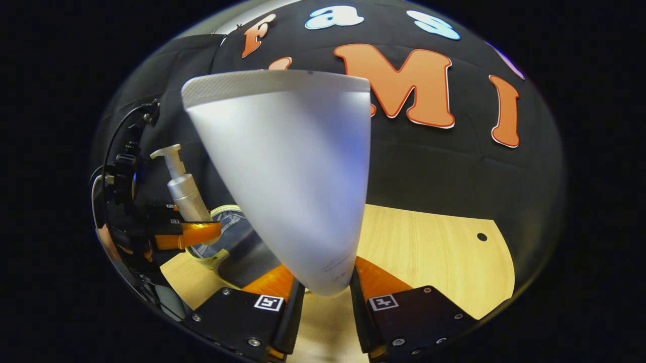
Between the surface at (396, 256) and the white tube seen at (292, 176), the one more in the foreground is the white tube seen at (292, 176).
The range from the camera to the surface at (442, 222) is 49.5 cm.
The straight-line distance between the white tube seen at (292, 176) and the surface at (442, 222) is 66.9 cm.
